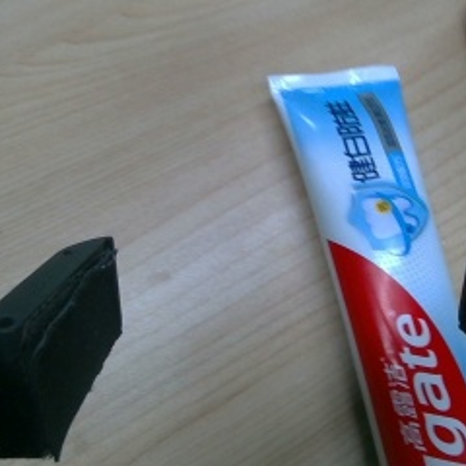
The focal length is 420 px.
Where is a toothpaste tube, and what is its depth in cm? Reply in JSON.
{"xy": [342, 111], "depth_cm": 17.3}
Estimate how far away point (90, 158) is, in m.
0.185
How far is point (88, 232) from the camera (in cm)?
17.7
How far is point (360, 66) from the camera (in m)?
0.195
